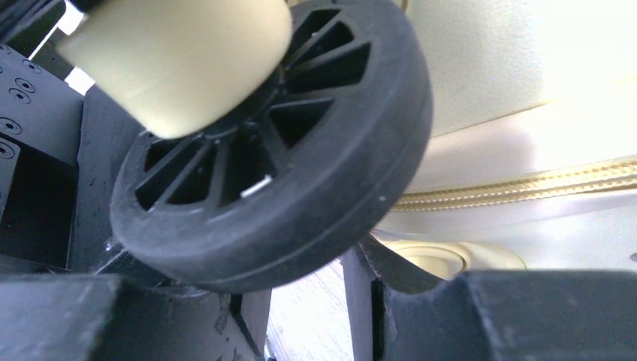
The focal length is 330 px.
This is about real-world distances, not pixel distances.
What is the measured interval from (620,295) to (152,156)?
0.233 feet

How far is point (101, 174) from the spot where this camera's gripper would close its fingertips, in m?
0.083

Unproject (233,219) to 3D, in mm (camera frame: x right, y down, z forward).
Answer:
(-10, 4, 41)

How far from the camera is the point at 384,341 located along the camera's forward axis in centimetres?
6.3

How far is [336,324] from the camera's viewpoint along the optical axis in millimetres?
415

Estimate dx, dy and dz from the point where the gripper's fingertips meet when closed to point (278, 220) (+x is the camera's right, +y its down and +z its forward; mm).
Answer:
(-1, -14, -110)

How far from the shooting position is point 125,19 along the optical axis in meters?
0.040

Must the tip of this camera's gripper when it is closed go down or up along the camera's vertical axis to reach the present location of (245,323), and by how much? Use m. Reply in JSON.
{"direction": "down", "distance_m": 0.018}

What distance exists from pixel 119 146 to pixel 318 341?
400 mm

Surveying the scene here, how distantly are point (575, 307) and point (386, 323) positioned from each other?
0.034m

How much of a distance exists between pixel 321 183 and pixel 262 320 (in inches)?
3.51

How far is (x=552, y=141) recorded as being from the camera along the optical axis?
0.104 metres

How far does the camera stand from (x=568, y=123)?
0.100 meters

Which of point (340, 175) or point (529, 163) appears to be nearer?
point (340, 175)

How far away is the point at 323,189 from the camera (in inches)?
1.52

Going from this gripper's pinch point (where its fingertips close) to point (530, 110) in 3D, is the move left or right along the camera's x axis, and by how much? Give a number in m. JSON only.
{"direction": "right", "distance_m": 0.072}

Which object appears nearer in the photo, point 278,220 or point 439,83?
point 278,220

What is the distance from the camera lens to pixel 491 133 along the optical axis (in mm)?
110

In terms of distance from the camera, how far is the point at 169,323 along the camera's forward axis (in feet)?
0.155

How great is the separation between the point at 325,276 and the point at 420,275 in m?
0.418

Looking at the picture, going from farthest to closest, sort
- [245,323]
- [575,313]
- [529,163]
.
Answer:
[529,163] → [245,323] → [575,313]

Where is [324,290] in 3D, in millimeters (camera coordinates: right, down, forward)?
(15, 153, 468)

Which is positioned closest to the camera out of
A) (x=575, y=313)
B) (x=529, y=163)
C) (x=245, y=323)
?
(x=575, y=313)

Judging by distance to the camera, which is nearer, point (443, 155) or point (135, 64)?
point (135, 64)

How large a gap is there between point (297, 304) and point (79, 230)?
447 mm

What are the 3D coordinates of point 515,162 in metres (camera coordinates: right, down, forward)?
(0.069, -0.008, 0.111)

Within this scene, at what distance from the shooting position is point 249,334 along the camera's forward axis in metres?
0.088
